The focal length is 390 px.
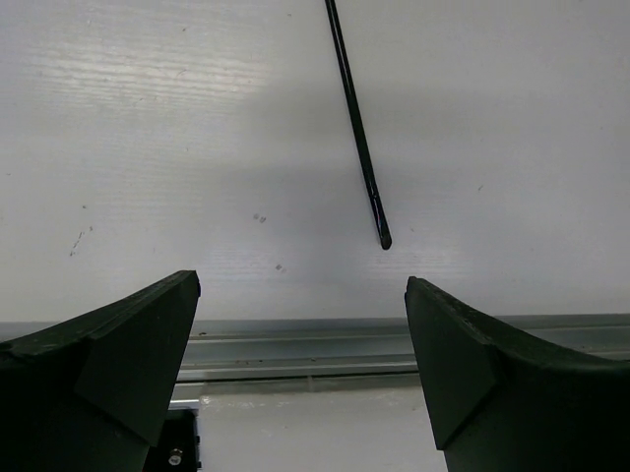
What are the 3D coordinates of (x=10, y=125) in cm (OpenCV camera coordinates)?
(-18.8, -7.1, 23.6)

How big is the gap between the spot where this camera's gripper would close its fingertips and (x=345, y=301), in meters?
0.161

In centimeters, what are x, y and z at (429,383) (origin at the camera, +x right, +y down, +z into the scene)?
(3.5, 4.4, 11.8)

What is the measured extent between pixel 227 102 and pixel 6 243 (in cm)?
17.9

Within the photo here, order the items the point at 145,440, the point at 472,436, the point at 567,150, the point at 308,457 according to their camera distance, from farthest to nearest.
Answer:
the point at 308,457 → the point at 567,150 → the point at 145,440 → the point at 472,436

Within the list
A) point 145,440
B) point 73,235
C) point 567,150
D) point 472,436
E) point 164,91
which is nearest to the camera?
point 472,436

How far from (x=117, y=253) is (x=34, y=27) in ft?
0.470

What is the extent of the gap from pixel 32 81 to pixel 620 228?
43.6cm

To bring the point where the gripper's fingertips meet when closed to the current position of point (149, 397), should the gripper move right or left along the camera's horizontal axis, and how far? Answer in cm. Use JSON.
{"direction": "left", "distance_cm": 4.1}

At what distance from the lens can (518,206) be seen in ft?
0.966

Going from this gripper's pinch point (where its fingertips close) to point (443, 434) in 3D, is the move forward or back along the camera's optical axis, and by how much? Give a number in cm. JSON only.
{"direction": "back", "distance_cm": 4.5}

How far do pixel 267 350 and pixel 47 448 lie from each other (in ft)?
0.856

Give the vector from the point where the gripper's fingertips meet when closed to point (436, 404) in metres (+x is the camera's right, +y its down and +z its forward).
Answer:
(0.041, 0.031, -0.038)

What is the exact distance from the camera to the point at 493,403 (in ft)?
0.250

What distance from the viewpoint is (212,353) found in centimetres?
32.3

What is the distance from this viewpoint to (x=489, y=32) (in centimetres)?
25.1

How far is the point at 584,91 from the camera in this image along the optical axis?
271mm

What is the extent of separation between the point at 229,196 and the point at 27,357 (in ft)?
0.681

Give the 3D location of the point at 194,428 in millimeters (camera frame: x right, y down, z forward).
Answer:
(-102, 159, 323)

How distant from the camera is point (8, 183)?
247 mm

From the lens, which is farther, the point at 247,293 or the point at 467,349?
the point at 247,293

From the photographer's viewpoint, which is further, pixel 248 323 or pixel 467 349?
pixel 248 323

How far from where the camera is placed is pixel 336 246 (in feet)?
0.944

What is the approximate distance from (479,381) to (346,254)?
0.210 metres

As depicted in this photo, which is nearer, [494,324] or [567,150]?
[494,324]

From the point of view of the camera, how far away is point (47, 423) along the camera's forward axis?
6.9 cm

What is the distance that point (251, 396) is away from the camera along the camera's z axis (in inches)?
12.62
